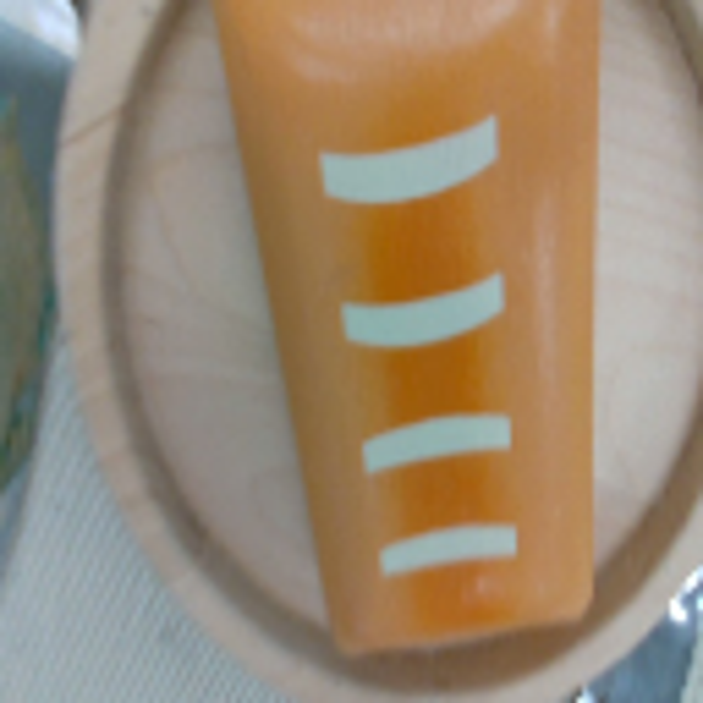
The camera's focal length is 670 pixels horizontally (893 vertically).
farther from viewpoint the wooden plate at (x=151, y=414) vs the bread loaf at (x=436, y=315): wooden plate
